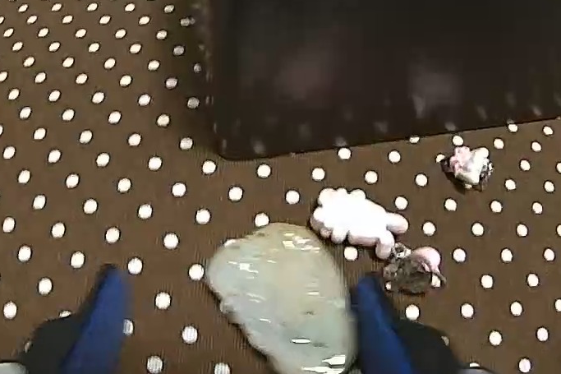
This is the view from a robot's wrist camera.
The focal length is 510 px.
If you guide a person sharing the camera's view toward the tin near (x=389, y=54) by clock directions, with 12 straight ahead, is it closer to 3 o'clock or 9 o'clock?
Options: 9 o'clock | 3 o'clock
3 o'clock
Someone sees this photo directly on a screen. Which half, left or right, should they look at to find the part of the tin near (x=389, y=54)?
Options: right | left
right
